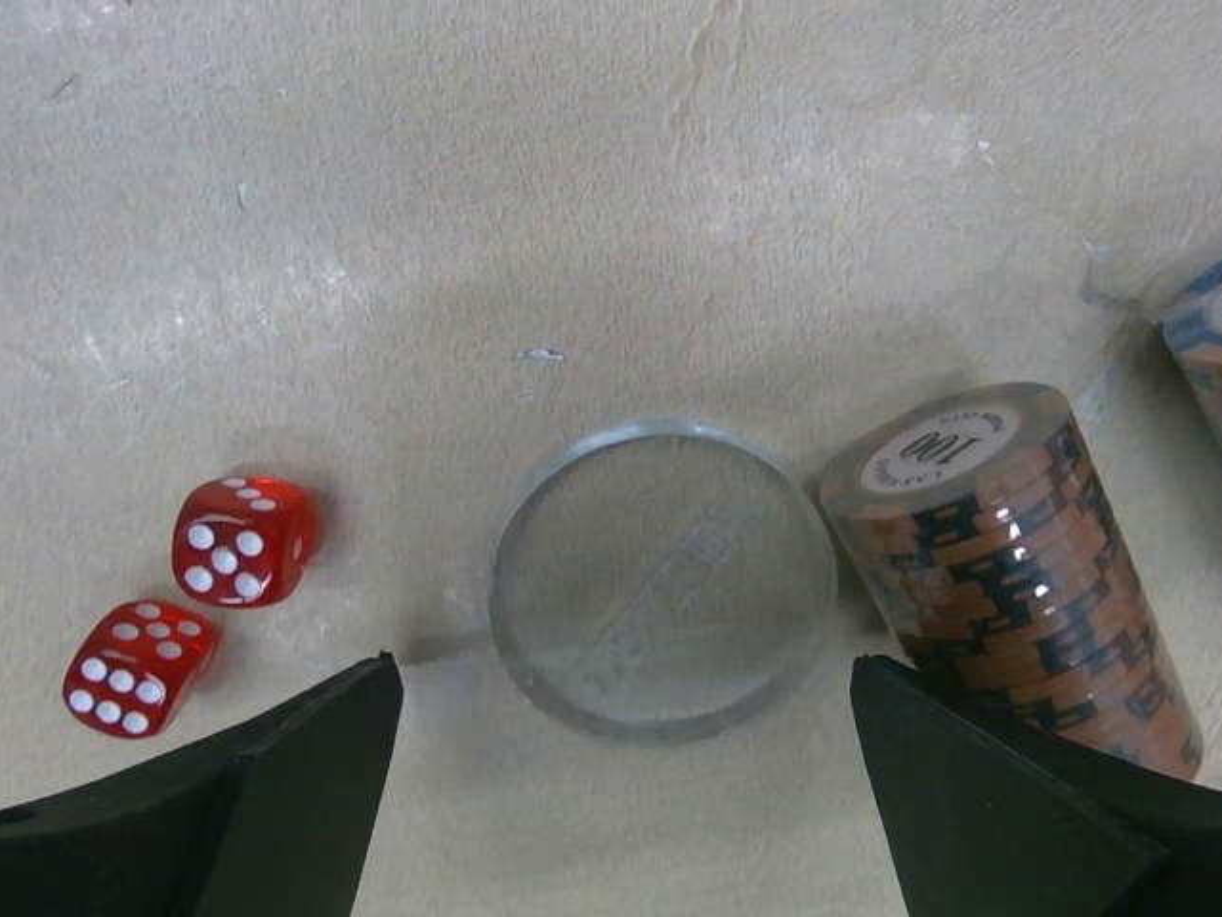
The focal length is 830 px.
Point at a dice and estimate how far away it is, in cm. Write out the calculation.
Position in the image: (144, 658)
Endpoints: (91, 635), (184, 697)
Span in the image = sqrt((184 - 91)^2 + (697 - 635)^2) = 112 px
Actual span: about 1.8 cm
Distance from the camera = focal length * actual span / span in the image = 830 * 1.8 / 112 = 13.3 cm
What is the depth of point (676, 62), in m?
0.130
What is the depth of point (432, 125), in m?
0.131
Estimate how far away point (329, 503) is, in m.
0.149
